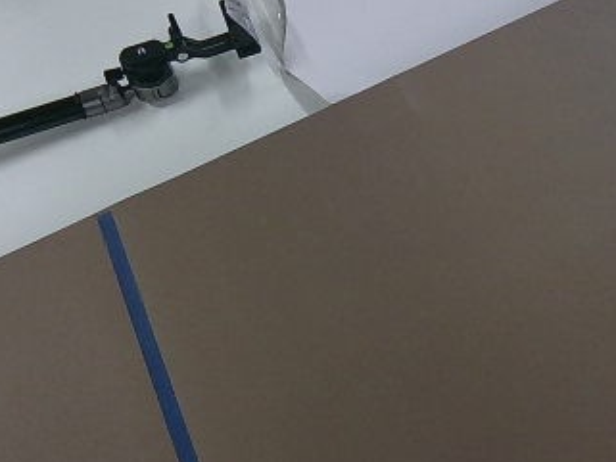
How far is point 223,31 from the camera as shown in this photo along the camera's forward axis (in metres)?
0.759

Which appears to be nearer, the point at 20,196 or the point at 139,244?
the point at 139,244

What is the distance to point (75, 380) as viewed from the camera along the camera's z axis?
53.2 cm

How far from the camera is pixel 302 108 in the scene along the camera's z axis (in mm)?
707

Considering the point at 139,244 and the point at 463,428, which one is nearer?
the point at 463,428

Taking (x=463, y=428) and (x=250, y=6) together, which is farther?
(x=250, y=6)

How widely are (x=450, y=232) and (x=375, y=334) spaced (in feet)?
0.251

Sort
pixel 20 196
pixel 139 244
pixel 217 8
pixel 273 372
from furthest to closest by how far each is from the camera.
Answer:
pixel 217 8, pixel 20 196, pixel 139 244, pixel 273 372

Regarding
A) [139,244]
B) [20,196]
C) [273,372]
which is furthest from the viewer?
[20,196]

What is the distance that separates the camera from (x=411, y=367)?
49.8 centimetres

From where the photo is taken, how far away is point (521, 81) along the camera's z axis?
1.861ft

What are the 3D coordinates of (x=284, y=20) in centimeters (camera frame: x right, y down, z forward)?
(-1.9, -17.8, 74.7)

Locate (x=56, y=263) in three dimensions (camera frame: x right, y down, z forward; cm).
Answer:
(-15.7, 2.0, 57.0)

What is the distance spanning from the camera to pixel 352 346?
51.0 cm

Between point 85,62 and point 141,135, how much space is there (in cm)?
9.9

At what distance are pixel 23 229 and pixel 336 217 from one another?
284 mm

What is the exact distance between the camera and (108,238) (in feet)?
1.874

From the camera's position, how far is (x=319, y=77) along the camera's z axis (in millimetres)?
712

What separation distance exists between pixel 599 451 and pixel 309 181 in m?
0.233

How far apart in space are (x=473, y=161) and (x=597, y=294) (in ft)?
0.367

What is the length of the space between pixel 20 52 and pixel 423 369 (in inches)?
19.29

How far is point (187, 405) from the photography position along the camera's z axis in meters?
0.513

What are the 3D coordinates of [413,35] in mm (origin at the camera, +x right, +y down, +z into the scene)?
(86, -160, 718)
